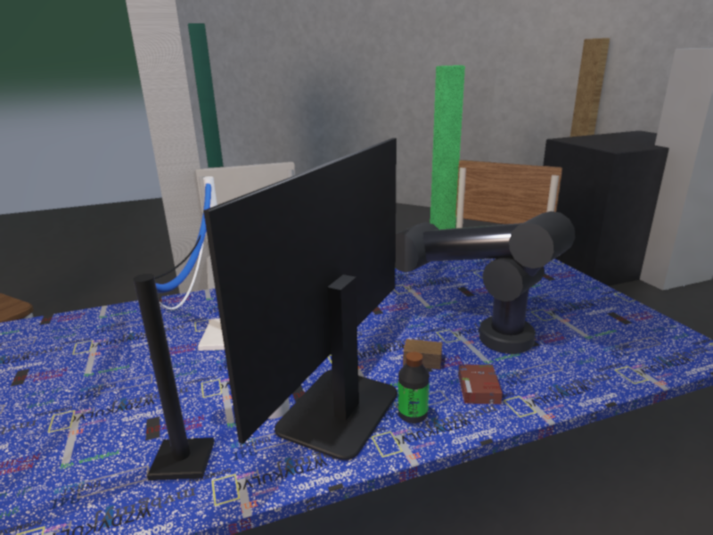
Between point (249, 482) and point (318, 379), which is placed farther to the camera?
point (318, 379)

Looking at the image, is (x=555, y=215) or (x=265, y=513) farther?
(x=555, y=215)

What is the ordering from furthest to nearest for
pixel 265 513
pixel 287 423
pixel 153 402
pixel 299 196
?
pixel 153 402
pixel 287 423
pixel 265 513
pixel 299 196

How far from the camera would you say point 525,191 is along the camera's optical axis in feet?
6.742

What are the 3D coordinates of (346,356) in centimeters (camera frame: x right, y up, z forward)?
(-1.8, -15.6, 86.8)

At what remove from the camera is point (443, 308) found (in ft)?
4.343

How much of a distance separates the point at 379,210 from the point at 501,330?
420 millimetres

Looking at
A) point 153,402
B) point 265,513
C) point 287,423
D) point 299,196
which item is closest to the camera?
point 299,196

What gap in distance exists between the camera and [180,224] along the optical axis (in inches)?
86.93

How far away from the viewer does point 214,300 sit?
4.589ft

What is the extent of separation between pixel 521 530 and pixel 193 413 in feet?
3.437

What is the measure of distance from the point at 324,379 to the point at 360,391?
0.283 feet

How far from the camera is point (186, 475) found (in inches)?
31.63

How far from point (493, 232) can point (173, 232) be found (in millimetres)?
1608

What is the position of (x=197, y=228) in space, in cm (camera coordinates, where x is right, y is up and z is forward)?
(-72.3, 17.6, 224.1)

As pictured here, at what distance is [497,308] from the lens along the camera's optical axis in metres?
1.122

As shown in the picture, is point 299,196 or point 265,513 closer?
point 299,196

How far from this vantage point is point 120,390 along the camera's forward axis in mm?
1031

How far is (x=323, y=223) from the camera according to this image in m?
0.773

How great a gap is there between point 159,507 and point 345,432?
319 millimetres

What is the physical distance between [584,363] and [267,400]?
0.728m

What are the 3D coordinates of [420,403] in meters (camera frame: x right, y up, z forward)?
(0.117, -0.249, 0.901)

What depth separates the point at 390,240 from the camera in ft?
3.415
